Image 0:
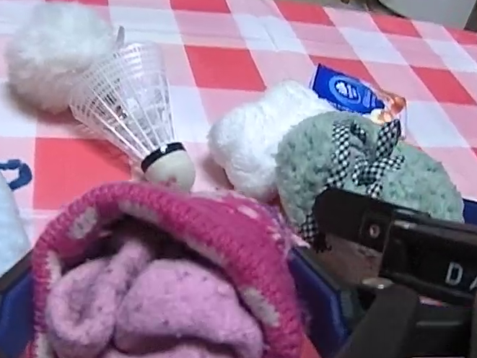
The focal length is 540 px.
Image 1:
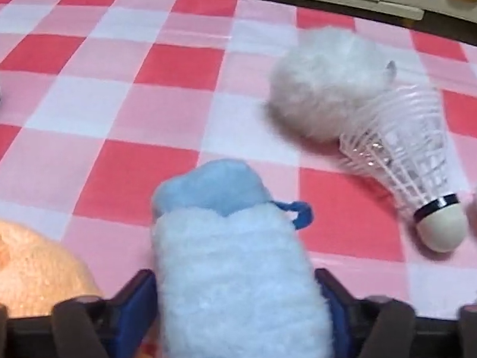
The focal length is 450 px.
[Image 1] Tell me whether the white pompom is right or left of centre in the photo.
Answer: right
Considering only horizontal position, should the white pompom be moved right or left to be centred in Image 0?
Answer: right
